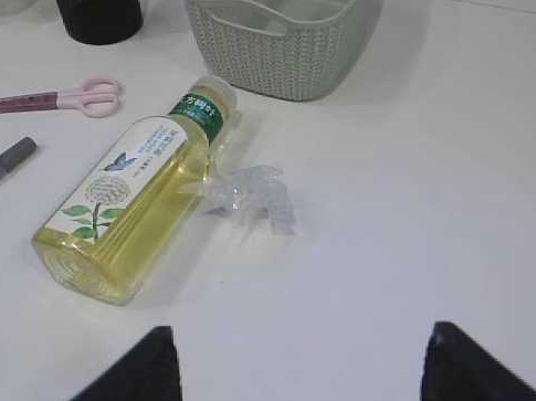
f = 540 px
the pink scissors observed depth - 500 mm
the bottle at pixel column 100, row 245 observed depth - 335 mm
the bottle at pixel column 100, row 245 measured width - 71 mm
